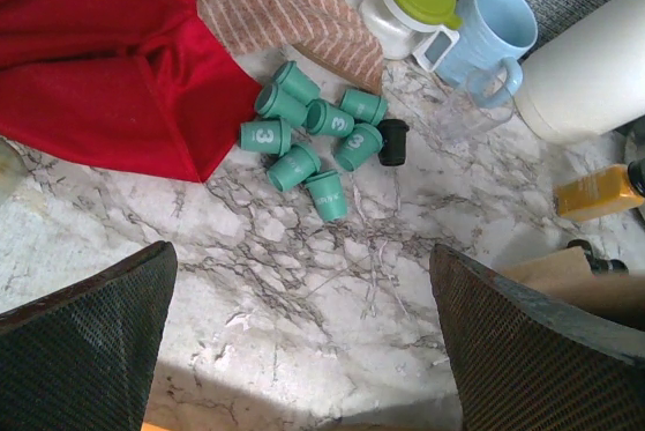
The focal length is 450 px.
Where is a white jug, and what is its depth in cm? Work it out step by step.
Position in the image: (601, 74)
Edge pixels: (585, 19), (634, 118)
Apparent span = √((634 − 585)² + (118 − 19)²) = 110 px
True span ≈ 12.9 cm
Depth = focal length × true span / apparent span = 450 × 12.9 / 110 = 52.8 cm
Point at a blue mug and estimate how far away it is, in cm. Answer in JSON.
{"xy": [499, 22], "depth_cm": 51.7}
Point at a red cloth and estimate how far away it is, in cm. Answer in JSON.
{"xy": [76, 47], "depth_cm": 35.5}
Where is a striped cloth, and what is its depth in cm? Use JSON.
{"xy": [257, 4], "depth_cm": 42.2}
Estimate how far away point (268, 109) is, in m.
0.407
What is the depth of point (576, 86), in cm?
51.9
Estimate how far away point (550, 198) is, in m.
0.563
